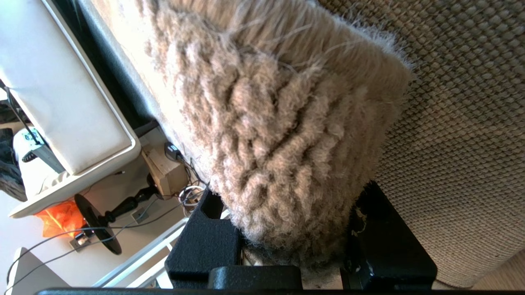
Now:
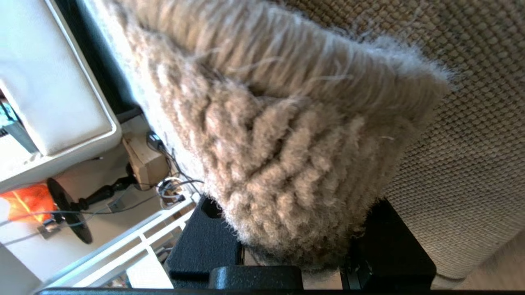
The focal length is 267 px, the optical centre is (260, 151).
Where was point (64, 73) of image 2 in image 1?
[82, 95]
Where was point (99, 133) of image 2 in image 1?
[120, 149]
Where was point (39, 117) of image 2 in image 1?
[64, 139]
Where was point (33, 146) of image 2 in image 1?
[60, 166]
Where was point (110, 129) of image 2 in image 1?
[129, 144]
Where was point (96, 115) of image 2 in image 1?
[115, 132]
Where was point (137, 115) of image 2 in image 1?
[153, 128]
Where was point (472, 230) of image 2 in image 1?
[472, 240]
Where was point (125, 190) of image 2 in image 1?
[148, 200]
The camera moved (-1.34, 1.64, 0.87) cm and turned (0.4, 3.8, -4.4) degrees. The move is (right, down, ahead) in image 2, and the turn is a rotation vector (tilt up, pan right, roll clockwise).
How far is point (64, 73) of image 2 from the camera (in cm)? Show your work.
In image 1: (82, 95)
Lens distortion: small
Without the rotation = (82, 95) rotated by (-0.4, -3.8, 4.4) degrees = (61, 80)
Parallax in y = 80 - 73 = 7 px, too small to triangulate
Depth by eye: about 73.9 cm
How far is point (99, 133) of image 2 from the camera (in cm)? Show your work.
In image 1: (120, 149)
Lens distortion: small
Without the rotation = (120, 149) rotated by (-0.4, -3.8, 4.4) degrees = (97, 139)
Parallax in y = 139 - 133 = 6 px, too small to triangulate
Depth by eye: about 75.6 cm
